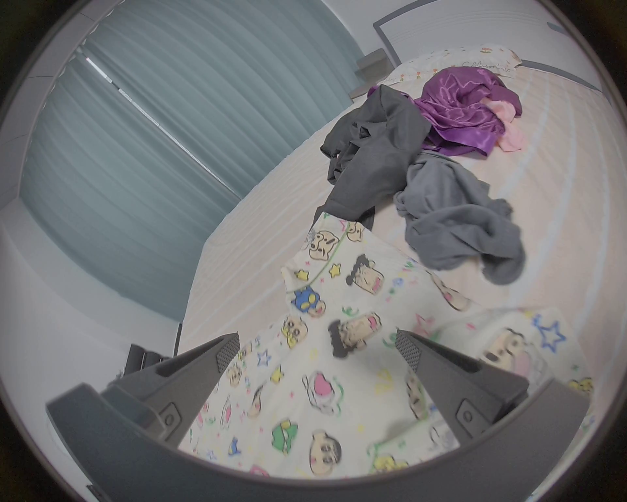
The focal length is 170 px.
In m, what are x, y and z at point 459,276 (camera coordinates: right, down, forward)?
(0.143, 0.025, 0.132)

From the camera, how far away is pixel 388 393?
0.12 m

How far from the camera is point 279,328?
23.4 centimetres

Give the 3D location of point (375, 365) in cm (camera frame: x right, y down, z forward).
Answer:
(6.0, 11.0, 13.8)

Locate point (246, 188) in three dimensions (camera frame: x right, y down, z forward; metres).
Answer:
(-0.516, -0.484, 1.201)

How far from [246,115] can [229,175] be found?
1.486ft

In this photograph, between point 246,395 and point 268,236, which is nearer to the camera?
point 246,395

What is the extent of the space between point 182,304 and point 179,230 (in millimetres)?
919

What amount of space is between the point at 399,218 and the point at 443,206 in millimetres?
78

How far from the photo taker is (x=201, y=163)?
3.230 feet

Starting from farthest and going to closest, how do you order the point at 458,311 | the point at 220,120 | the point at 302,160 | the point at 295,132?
the point at 295,132 > the point at 220,120 > the point at 302,160 > the point at 458,311

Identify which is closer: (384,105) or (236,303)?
(384,105)

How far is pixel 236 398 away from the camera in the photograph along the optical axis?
0.665 feet

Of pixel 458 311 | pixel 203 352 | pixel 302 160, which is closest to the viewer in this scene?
pixel 203 352

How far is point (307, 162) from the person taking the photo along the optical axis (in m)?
0.61

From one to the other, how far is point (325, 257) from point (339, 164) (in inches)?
7.65

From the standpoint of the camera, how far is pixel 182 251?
4.149ft

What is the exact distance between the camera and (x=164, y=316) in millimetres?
1508

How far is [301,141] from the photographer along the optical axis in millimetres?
1169

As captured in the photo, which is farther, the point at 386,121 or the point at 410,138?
the point at 386,121

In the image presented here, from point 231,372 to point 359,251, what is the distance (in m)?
0.30

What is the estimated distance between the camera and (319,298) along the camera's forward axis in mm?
224

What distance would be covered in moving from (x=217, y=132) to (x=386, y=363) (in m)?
1.43
